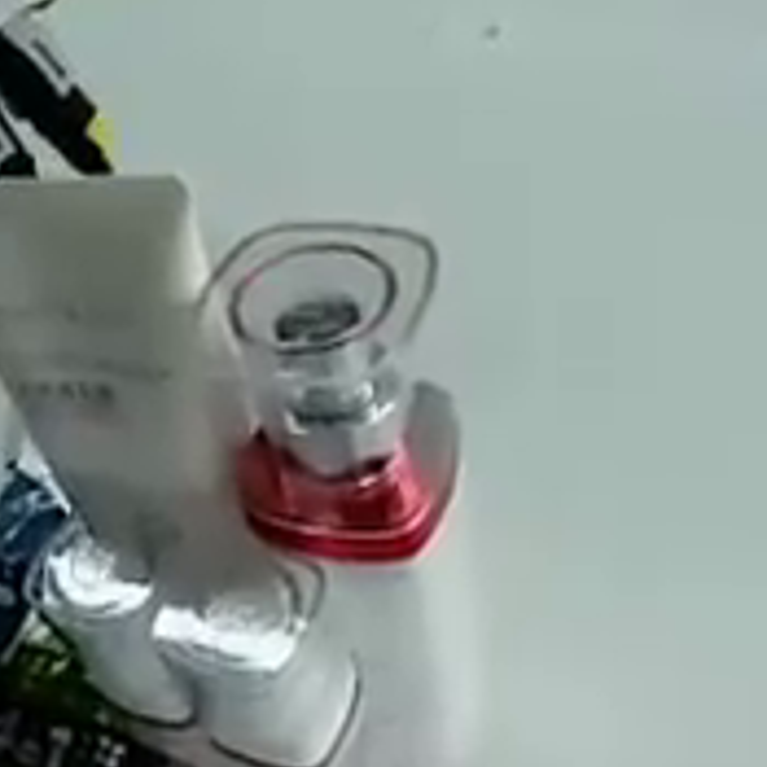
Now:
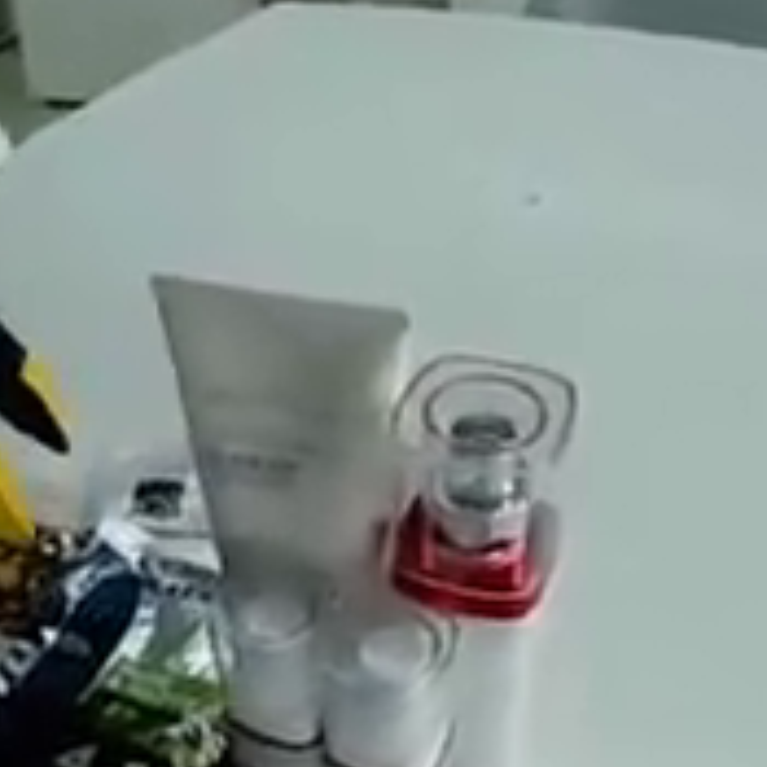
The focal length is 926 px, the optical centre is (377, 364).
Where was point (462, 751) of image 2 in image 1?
[381, 702]
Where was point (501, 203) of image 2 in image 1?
[456, 46]
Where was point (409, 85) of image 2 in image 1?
out of view
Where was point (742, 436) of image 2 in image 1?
[737, 277]
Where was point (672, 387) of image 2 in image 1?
[653, 228]
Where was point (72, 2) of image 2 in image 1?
out of view
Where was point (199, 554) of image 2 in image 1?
hidden
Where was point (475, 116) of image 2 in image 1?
out of view
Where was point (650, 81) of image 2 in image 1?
out of view
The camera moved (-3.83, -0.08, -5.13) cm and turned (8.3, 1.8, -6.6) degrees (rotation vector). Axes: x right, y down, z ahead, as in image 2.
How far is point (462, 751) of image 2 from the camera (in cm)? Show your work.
In image 1: (381, 702)
Lens distortion: too large to triangulate
Estimated depth ≈ 24.1 cm
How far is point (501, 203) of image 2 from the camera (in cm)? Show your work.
In image 1: (456, 46)
Lens distortion: too large to triangulate
Estimated depth ≈ 67.0 cm
